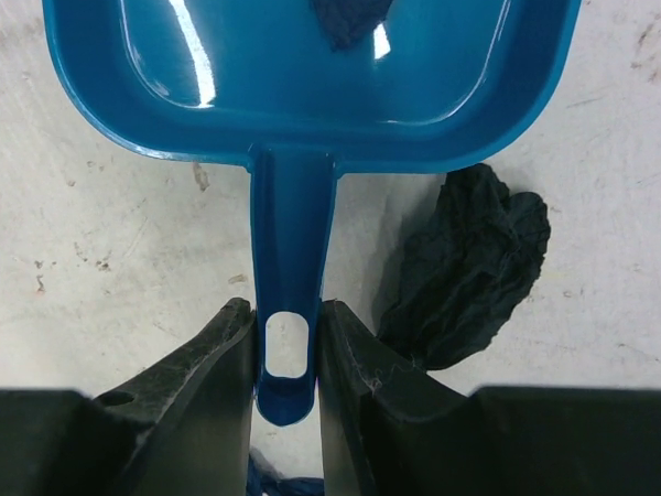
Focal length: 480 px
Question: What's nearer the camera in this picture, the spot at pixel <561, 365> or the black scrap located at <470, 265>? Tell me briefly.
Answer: The black scrap located at <470, 265> sits closer.

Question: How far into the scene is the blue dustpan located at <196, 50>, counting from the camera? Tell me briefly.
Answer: I'd say 123 mm.

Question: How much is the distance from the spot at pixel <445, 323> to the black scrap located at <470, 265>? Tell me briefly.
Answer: 24 mm or so.

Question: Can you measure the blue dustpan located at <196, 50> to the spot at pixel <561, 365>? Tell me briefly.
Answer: It comes to 182 mm.

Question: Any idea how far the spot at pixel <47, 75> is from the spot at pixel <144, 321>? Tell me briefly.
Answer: Estimated: 96 mm.

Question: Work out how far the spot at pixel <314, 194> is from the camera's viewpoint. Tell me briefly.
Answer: That's 114 mm.

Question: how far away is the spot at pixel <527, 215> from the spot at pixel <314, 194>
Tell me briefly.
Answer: Somewhere around 79 mm.

